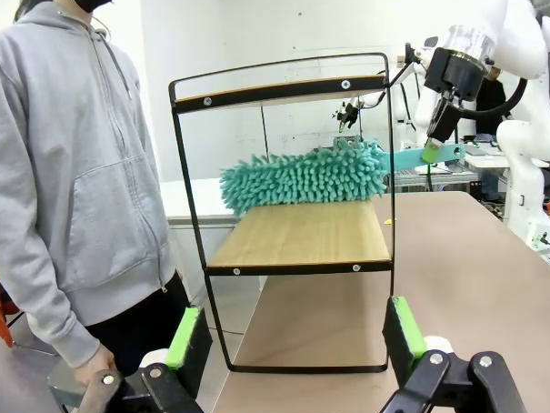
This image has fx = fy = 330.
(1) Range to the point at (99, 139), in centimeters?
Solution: 48.2 cm
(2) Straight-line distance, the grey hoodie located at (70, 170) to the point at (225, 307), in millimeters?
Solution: 1702 mm
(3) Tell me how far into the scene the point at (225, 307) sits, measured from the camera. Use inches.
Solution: 78.4 in
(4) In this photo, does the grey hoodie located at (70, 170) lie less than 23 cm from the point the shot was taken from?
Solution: no
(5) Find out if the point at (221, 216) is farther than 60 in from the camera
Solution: no
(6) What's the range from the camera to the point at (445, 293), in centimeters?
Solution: 49.0 cm
